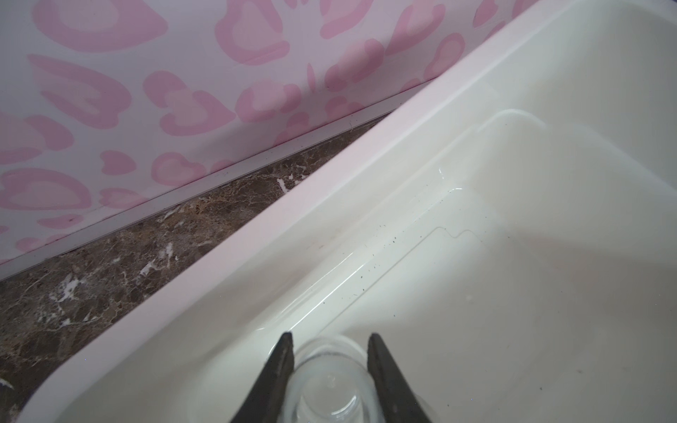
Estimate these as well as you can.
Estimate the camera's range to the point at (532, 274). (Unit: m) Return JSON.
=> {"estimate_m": 0.235}
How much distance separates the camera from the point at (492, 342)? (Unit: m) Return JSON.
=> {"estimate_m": 0.220}
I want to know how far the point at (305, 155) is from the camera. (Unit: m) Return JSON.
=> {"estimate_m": 0.302}
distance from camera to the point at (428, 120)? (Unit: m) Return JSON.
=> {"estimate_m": 0.104}
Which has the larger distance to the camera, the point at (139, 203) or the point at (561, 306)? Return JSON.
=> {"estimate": "point at (139, 203)"}
